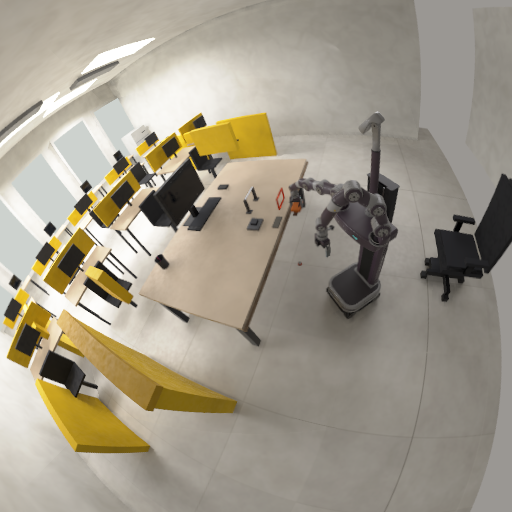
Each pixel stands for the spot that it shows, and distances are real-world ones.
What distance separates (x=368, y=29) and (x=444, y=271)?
4.27 meters

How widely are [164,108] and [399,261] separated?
660.5 centimetres

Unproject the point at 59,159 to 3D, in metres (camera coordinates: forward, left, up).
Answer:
(4.022, 5.240, 2.573)

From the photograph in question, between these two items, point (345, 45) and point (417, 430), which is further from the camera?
point (345, 45)

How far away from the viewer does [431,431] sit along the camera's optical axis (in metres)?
1.09

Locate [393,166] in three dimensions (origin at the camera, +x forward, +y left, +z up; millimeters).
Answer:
(3230, -2399, 1562)

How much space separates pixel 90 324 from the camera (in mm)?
2893

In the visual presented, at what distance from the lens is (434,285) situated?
1.90 m

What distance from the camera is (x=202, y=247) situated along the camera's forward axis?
6.861ft

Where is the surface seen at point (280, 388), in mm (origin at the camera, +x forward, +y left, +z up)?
(1798, -221, -1198)

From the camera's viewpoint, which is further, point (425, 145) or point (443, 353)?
point (425, 145)

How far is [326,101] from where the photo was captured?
3.82m

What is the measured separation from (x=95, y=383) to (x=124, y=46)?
5327mm

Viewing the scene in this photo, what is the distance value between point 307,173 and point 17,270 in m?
6.93

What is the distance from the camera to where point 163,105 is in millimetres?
4989

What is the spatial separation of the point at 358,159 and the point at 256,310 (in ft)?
10.58

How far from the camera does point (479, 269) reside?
4.338ft

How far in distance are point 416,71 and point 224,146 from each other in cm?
400.9

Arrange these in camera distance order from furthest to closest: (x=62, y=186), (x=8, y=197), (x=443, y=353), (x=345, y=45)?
(x=62, y=186) > (x=8, y=197) > (x=345, y=45) > (x=443, y=353)

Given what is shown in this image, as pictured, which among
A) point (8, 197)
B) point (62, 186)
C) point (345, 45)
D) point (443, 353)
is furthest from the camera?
point (62, 186)

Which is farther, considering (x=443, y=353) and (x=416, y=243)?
(x=416, y=243)

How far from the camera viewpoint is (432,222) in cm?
235.7

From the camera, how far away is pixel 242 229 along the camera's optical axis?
209.0cm
